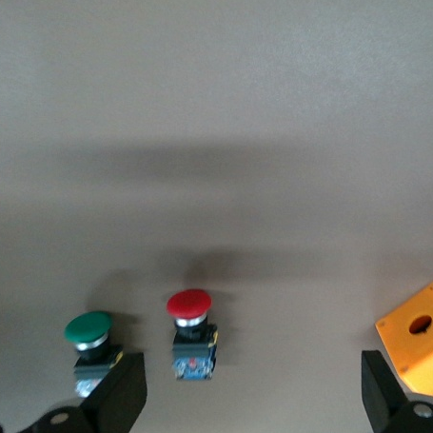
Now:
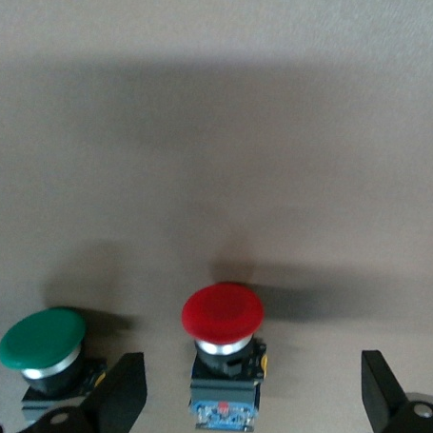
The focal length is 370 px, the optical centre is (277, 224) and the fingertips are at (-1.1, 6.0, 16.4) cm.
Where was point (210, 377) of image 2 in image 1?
[183, 342]
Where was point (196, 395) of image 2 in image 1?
[176, 355]
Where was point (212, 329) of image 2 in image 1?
[183, 311]
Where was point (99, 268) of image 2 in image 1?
[119, 286]
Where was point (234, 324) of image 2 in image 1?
[196, 307]
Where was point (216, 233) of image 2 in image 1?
[186, 261]
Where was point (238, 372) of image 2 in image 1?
[198, 337]
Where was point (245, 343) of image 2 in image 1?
[202, 318]
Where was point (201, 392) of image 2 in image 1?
[178, 353]
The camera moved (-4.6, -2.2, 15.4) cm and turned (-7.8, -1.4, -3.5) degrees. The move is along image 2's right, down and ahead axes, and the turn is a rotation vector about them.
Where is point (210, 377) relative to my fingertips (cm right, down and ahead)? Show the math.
Match in image 1: (183, 342)
Lens distortion: small
Corrected for the turn = (183, 342) rotated by (7.8, 1.4, 3.5) degrees = (190, 283)
Parallax in y = 283 - 377 = -94 px
Pixels from centre = 283 - 224 = 59 px
Depth = (focal length · move down - pixels from centre · move ahead) / parallax = (370 · (-2.2) - 59 · 15.4) / (-94) = (-814 - 908.6) / (-94) = -1722.6 / (-94) = 18.3 cm
Right of the camera = (x - centre x) · depth / focal length = (210 - 277) · 18.3 / 370 = -3.3 cm
Down from the camera = (y - centre y) · depth / focal length = (377 - 224) · 18.3 / 370 = 7.6 cm
From the fingertips = (right, down, depth) - fingertips = (-3.3, 7.6, 18.3) - (-1.1, 6.0, 16.4) = (-2.2, 1.6, 1.9) cm
Is that point where the fingertips would close? no
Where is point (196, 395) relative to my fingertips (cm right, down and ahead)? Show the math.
Match in image 1: (176, 355)
Lens distortion: small
Corrected for the turn = (176, 355) rotated by (7.8, 1.4, 3.5) degrees = (183, 294)
Parallax in y = 294 - 395 = -101 px
Pixels from centre = 294 - 224 = 70 px
Depth = (focal length · move down - pixels from centre · move ahead) / parallax = (370 · (-2.2) - 70 · 15.4) / (-101) = (-814 - 1078) / (-101) = -1892 / (-101) = 18.7 cm
Right of the camera = (x - centre x) · depth / focal length = (196 - 277) · 18.7 / 370 = -4.1 cm
Down from the camera = (y - centre y) · depth / focal length = (395 - 224) · 18.7 / 370 = 8.6 cm
From the fingertips = (right, down, depth) - fingertips = (-4.1, 8.6, 18.7) - (-1.1, 6.0, 16.4) = (-3.0, 2.6, 2.3) cm
Is that point where the fingertips would close? no
